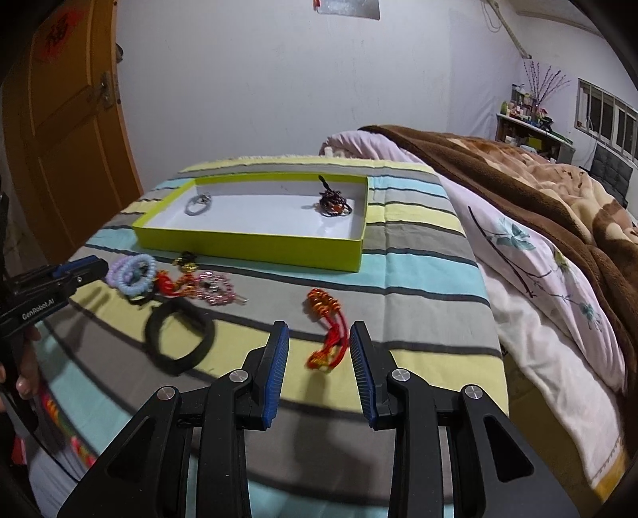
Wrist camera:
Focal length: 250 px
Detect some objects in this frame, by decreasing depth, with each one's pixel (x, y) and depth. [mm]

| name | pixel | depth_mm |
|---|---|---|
| silver bracelet | [205, 200] | 344 |
| yellow-green box | [276, 217] | 290 |
| red beaded bracelet | [186, 285] | 210 |
| pink beaded bracelet | [213, 288] | 203 |
| light blue beaded bracelet | [142, 285] | 202 |
| black ring | [200, 319] | 163 |
| red beaded bracelet | [336, 343] | 160 |

